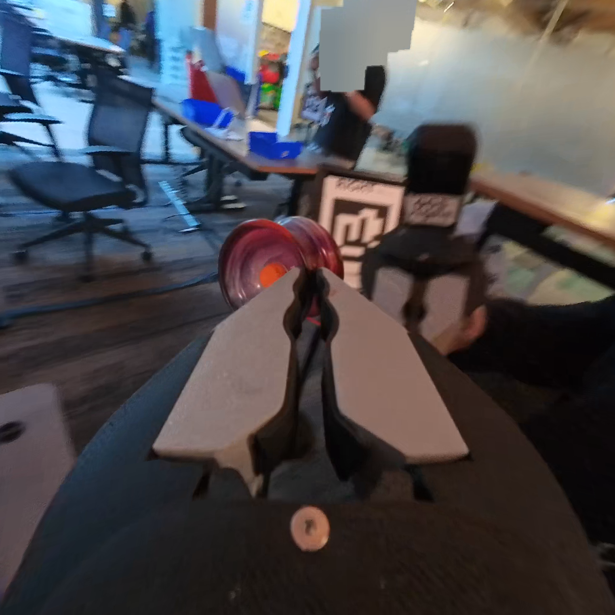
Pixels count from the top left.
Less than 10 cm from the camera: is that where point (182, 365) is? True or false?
true
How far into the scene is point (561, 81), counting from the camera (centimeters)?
238.0
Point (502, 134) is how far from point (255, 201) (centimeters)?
234.6
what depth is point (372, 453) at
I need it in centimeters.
6.7
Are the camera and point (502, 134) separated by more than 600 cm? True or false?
false
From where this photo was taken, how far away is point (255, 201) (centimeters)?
337.8
